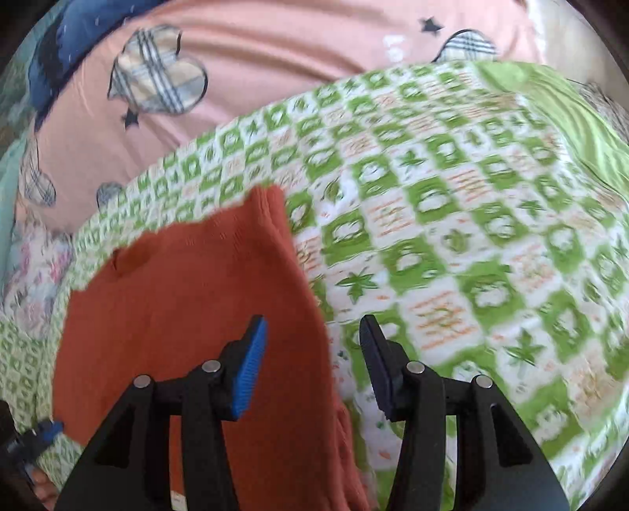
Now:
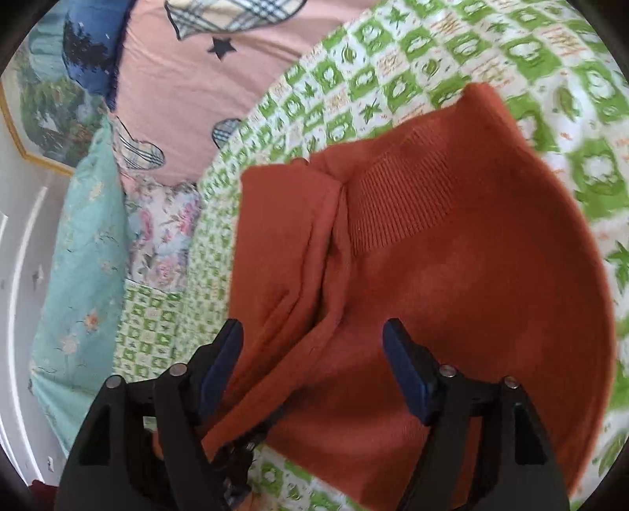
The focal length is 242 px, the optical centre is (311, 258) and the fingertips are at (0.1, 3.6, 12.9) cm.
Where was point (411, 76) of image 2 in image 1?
[241, 177]
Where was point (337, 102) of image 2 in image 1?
[190, 191]
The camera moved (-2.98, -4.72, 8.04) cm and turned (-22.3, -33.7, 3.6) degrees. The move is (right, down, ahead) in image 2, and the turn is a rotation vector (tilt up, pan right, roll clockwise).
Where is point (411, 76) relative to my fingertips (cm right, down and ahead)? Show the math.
Same point in image 1: (241, 177)
Lens distortion: too large to triangulate
Estimated depth: about 16.2 cm
Right of the camera: about 9.3 cm
Down from the camera: about -16.9 cm
From the fingertips = (right, down, depth) - fingertips = (9.3, -16.9, 16.2) - (0.1, 3.6, 12.9) = (9.2, -20.5, 3.3) cm
Is that point where the fingertips would close? no
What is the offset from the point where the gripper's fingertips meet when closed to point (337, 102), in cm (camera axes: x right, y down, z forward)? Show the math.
Same point in image 1: (190, 191)
Lens distortion: too large to triangulate
Estimated depth: about 24.1 cm
Right of the camera: about 3.1 cm
Down from the camera: about -18.5 cm
From the fingertips = (right, down, depth) - fingertips = (3.1, -18.5, 24.1) - (0.1, 3.6, 12.9) = (3.0, -22.1, 11.2) cm
Is that point where the fingertips would close? no
